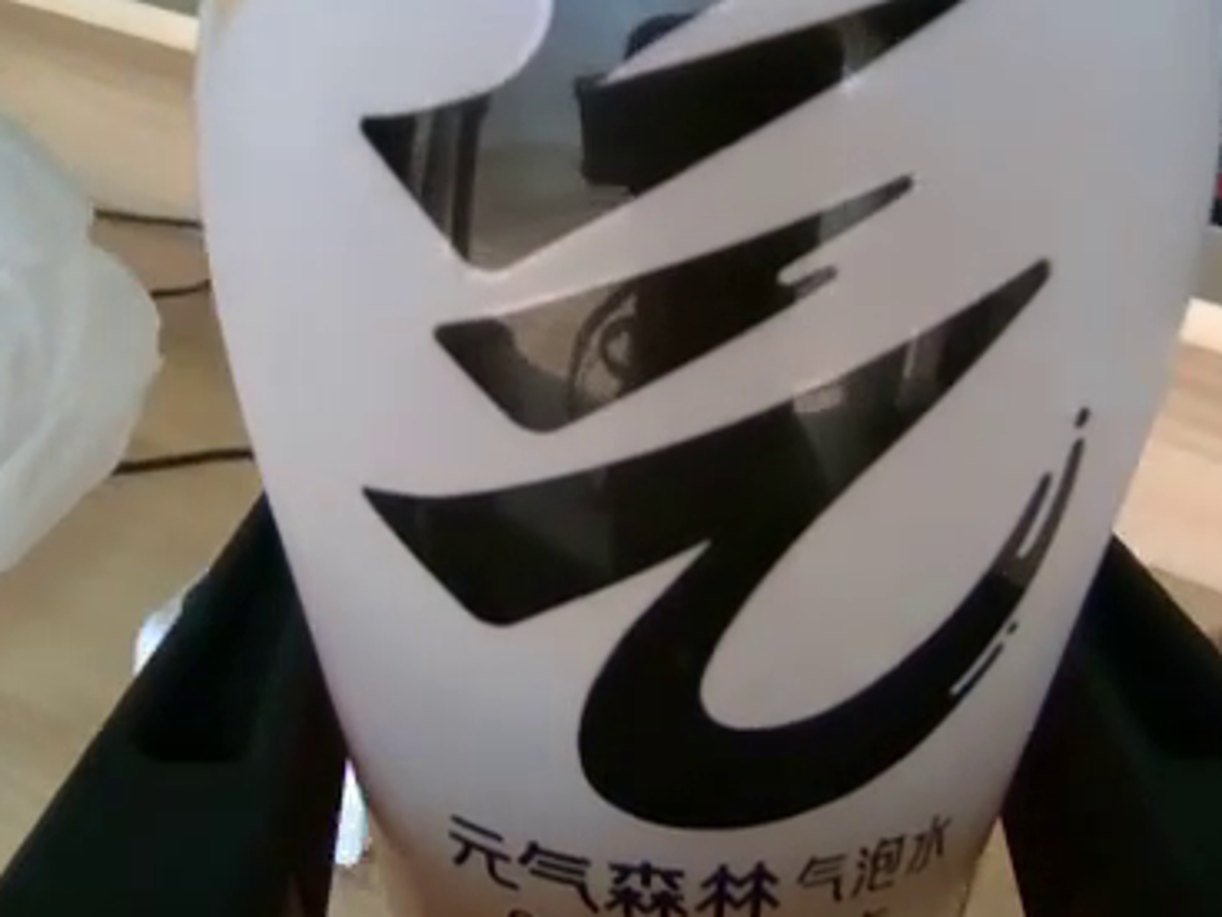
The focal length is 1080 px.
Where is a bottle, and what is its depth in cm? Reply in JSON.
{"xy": [606, 450], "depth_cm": 6.3}
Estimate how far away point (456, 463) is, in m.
0.07
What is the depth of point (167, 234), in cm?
72.0
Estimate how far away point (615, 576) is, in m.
0.07
